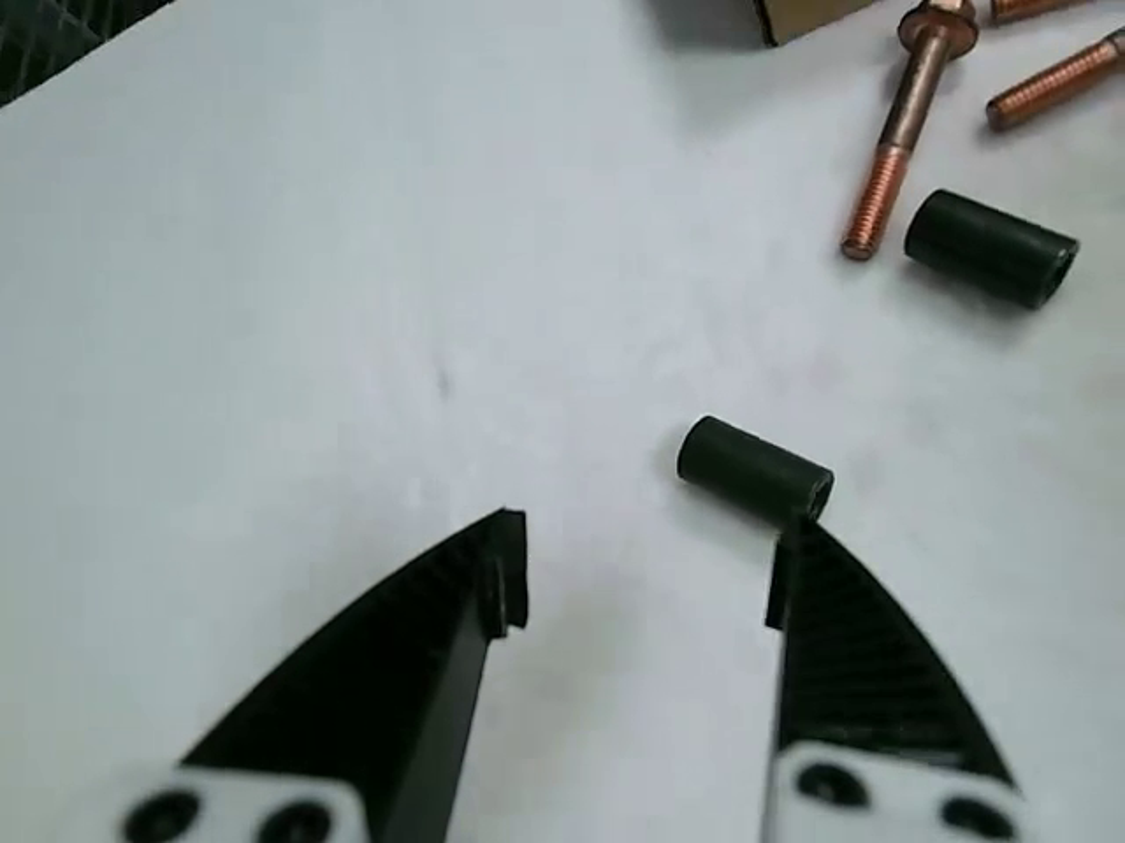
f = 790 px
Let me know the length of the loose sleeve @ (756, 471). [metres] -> 0.035 meters
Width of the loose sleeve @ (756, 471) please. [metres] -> 0.017 meters
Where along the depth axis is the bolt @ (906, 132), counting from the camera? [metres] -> 0.207 meters
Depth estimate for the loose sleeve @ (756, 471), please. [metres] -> 0.183 meters
